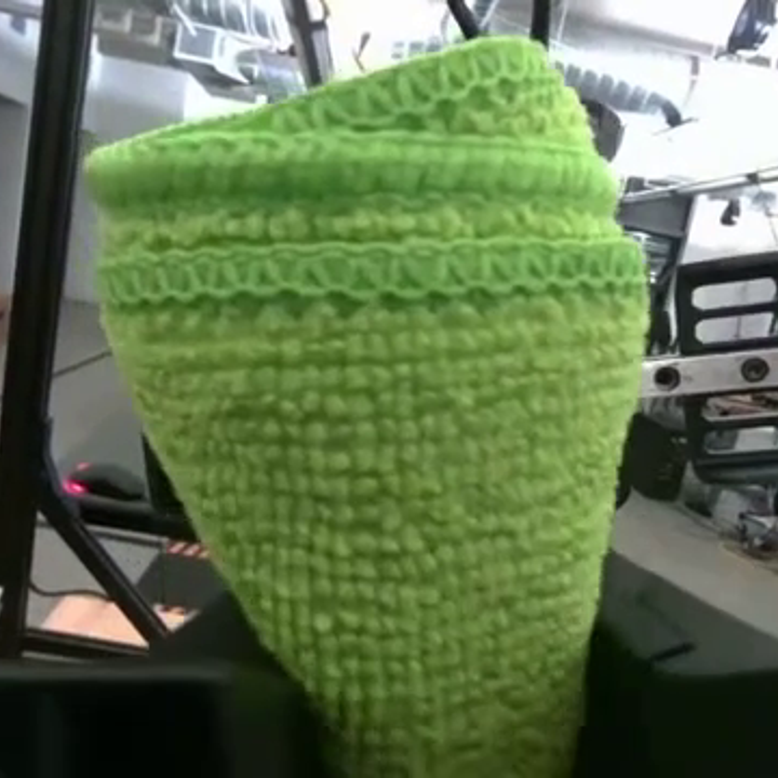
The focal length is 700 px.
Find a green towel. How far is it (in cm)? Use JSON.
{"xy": [377, 279], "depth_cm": 6.2}
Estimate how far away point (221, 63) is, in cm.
464.7
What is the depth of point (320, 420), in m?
0.06
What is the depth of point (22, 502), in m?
0.71
